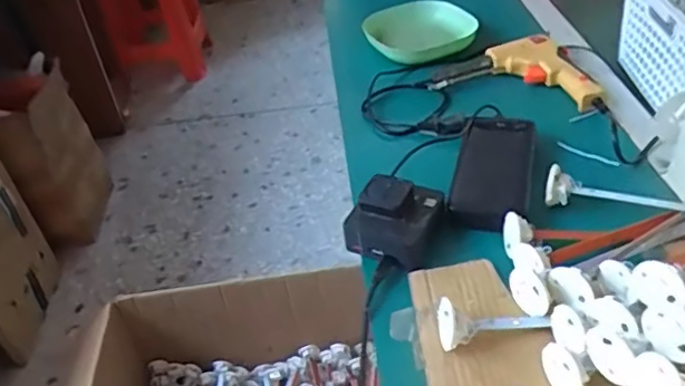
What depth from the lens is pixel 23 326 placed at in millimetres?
1573

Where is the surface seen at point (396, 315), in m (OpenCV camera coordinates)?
(0.044, 0.099, 0.503)

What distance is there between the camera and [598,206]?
0.572 m

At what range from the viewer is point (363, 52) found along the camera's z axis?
3.029 feet

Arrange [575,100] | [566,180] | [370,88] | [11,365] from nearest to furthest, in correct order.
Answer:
[566,180]
[575,100]
[370,88]
[11,365]

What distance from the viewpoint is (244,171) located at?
218.3cm

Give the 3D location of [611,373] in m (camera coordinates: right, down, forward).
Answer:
(0.178, 0.119, 0.409)

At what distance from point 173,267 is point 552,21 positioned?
1.279 metres

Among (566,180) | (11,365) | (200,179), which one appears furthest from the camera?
(200,179)

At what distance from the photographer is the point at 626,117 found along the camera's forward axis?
69.1 cm

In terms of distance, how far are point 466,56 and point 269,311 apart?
2.215ft

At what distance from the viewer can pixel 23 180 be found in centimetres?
168.5

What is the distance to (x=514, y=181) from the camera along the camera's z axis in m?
0.592

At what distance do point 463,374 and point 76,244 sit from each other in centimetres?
171.6

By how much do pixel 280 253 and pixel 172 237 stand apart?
37.9 cm

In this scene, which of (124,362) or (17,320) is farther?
(17,320)

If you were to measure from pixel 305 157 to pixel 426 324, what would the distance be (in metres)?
1.680

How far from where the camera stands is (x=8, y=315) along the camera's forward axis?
153.5 centimetres

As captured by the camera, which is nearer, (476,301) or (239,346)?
(476,301)

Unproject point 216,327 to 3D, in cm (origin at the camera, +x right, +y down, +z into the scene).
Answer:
(-25.9, 27.7, 127.7)

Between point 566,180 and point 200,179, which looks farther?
point 200,179

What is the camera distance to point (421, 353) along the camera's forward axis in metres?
0.477

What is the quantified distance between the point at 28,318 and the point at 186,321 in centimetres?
59.1
